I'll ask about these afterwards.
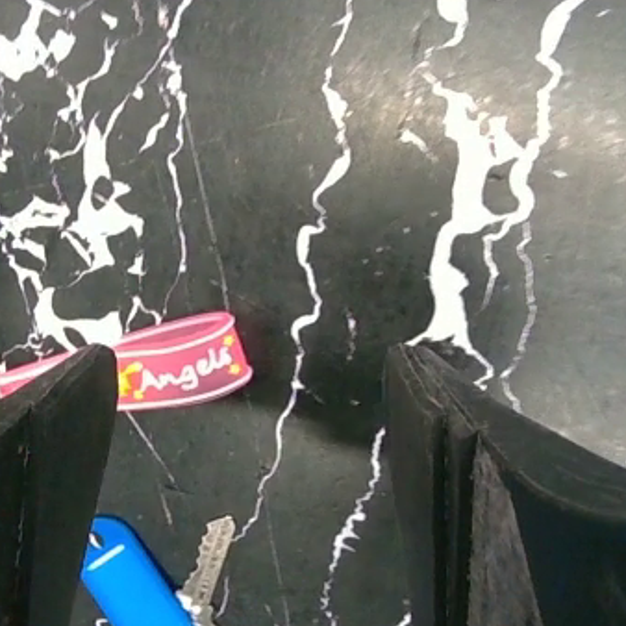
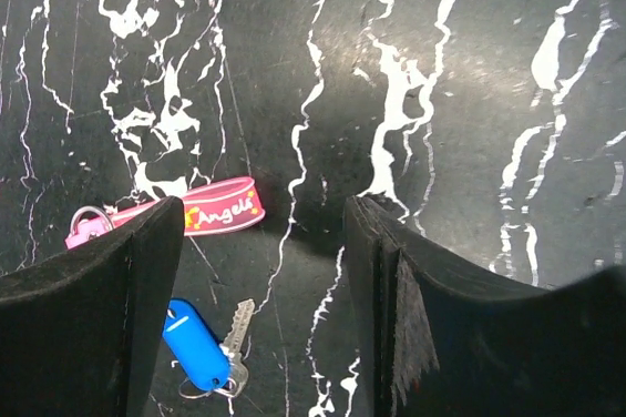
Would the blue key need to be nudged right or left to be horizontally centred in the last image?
right
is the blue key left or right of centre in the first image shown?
left
